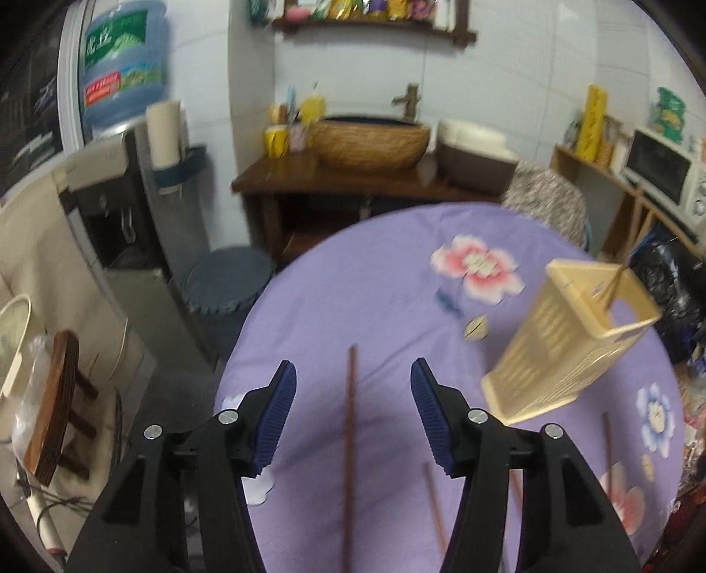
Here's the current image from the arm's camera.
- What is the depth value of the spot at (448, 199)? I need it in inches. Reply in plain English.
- The distance between the lens and the spot at (448, 199) is 26.6 inches.
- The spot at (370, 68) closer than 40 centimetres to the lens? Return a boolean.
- False
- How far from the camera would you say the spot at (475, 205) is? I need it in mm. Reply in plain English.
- The range from the camera to the spot at (475, 205) is 509 millimetres.
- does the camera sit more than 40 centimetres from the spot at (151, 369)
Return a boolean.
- True
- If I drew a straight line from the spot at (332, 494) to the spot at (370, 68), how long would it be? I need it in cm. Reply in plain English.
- The spot at (332, 494) and the spot at (370, 68) are 120.2 centimetres apart.
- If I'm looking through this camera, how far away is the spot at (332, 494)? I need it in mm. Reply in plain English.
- The range from the camera to the spot at (332, 494) is 178 millimetres.
